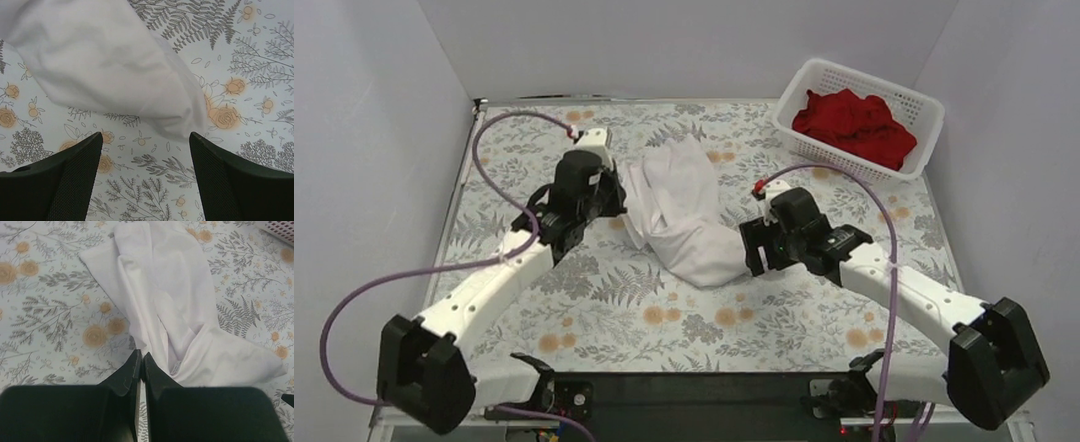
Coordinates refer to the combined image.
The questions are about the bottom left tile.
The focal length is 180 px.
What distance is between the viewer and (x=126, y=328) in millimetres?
327

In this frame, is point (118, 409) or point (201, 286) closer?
point (118, 409)

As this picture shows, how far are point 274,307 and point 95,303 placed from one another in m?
0.397

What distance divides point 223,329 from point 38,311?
1.146ft

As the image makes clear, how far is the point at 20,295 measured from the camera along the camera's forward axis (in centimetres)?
29.5

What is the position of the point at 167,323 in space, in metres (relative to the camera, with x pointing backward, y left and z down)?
(-0.316, -0.043, -0.018)

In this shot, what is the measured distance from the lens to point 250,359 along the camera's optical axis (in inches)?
13.18

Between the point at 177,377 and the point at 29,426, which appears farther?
the point at 177,377

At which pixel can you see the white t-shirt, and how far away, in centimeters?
(170, 290), 33.8 centimeters

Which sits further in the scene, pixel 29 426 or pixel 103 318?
pixel 103 318

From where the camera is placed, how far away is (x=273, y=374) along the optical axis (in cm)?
34.2

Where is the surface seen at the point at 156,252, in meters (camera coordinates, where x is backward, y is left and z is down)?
(-0.339, -0.026, -0.152)

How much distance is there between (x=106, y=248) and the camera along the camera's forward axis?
337 mm

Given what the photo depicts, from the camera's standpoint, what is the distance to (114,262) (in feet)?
1.105

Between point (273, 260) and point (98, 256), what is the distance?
1.337 feet

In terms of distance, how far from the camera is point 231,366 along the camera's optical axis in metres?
0.325

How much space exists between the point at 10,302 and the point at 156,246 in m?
0.273

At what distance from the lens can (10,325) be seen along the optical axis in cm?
28.6
